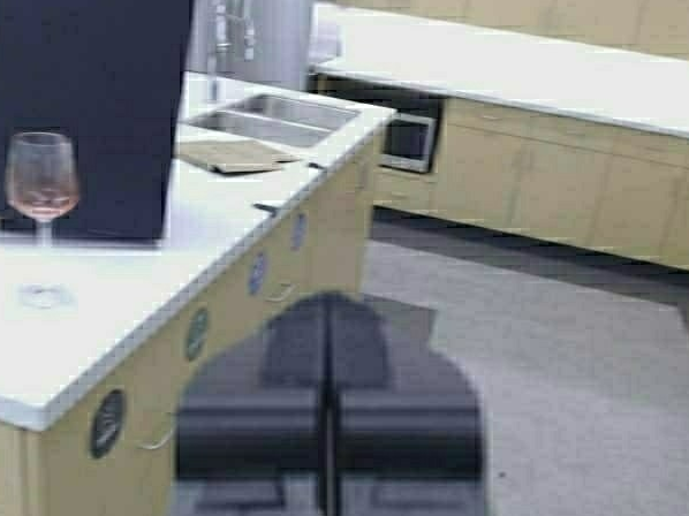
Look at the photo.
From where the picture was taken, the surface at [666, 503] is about 2.12 m away.
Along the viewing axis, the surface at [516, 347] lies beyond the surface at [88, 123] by 1.80 m.
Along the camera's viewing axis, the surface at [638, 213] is 3.72 m out.
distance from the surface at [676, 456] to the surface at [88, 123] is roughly 2.03 m
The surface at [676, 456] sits 2.35 m from the camera.
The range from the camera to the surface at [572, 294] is 3.50 m.
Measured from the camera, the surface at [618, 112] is 3.69 m away.
